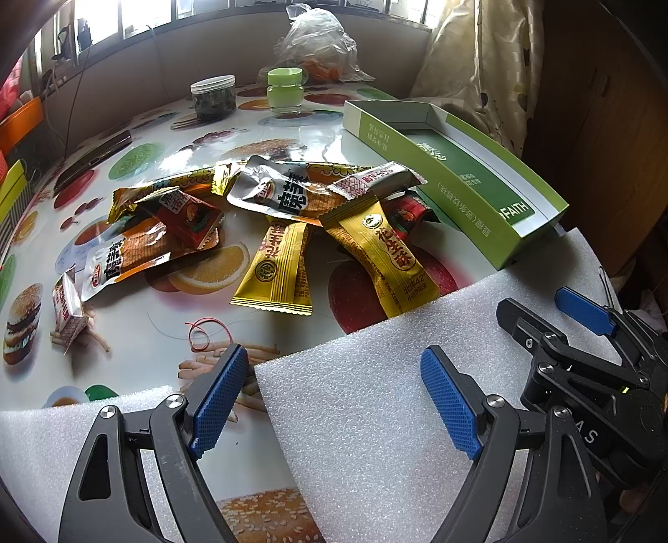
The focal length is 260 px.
At what distance from the camera does the white foam sheet located at (376, 409) appear? It may not be in the frame, in which case answer none.
10.2 centimeters
Point to a green-lidded jar, then give the depth in centimetres. It may not be in the frame, in which case answer none.
(285, 90), 28.0 centimeters
Give me the range from the camera to the spot at (401, 79).
57.5 centimeters
Can you tell how much farther the camera is from the fruit-print table located at (175, 138) than from the spot at (151, 260)? It may not be in the frame, in which case answer none.
11.9 centimeters
Give a pixel on an open green box, and its distance along the optical axis in centimetres. It may not be in the frame, in which case answer none.
(468, 176), 23.1 centimeters
